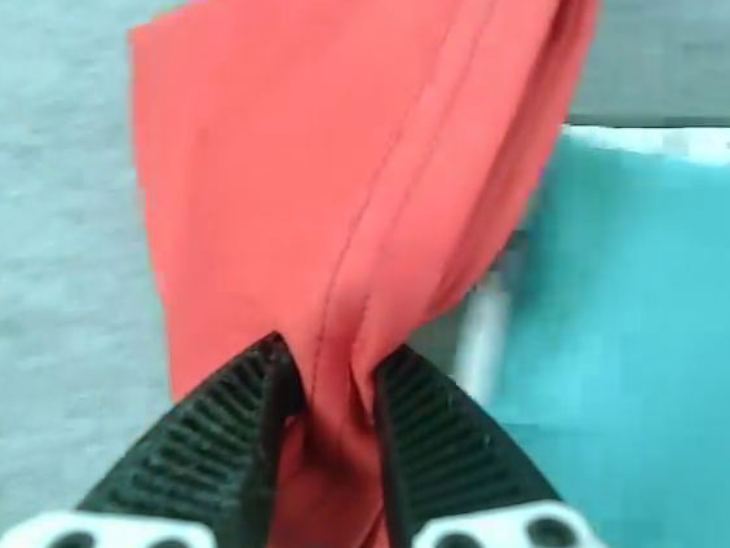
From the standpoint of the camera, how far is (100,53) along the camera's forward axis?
9.27 inches

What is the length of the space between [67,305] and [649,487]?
0.230 m

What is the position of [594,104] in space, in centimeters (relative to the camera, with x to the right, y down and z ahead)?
(9.2, -6.8, 23.6)

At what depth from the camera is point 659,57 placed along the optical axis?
0.233 m

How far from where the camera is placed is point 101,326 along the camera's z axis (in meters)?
0.249

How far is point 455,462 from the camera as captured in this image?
92mm

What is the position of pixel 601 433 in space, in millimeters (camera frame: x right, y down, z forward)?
(76, 51, 190)

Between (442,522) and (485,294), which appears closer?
(442,522)

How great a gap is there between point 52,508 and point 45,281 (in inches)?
3.95

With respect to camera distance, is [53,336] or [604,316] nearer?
[604,316]

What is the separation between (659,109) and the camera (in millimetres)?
235

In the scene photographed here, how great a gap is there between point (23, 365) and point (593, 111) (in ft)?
0.850

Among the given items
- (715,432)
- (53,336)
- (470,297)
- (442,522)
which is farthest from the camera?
(53,336)

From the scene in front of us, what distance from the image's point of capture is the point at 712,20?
0.231 meters

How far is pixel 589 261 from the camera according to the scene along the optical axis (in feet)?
0.618

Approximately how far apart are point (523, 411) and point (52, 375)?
0.194 m

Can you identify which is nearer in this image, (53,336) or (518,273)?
(518,273)

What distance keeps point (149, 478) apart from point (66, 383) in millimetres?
191

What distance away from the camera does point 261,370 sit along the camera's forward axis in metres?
0.114

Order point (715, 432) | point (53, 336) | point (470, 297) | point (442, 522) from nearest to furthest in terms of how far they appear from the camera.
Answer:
1. point (442, 522)
2. point (715, 432)
3. point (470, 297)
4. point (53, 336)

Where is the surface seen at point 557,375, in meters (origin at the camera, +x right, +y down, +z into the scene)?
(0.063, 0.033, 0.194)

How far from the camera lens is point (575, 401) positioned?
7.56 inches

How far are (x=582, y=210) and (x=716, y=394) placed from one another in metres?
0.070
